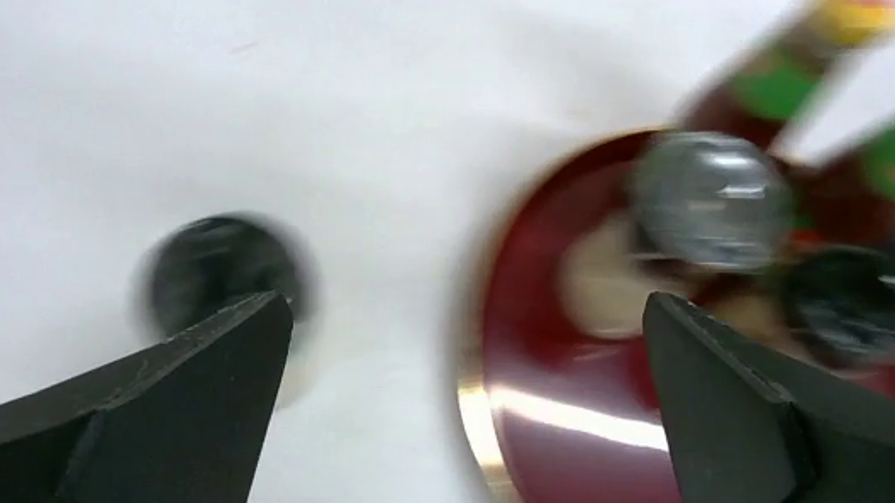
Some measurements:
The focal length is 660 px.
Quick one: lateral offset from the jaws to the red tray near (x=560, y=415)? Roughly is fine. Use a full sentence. The left-right offset of the red tray with respect to the end effector is 0.05 m to the right.
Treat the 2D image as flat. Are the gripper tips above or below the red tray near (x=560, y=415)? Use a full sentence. The gripper tips appear above the red tray near (x=560, y=415) in the 2D image.
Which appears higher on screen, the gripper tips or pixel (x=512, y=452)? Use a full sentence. In the picture, the gripper tips appear higher than pixel (x=512, y=452).
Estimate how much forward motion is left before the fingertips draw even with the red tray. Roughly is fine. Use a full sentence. The forward offset of the red tray from the gripper's fingertips along the approach axis is 0.07 m.
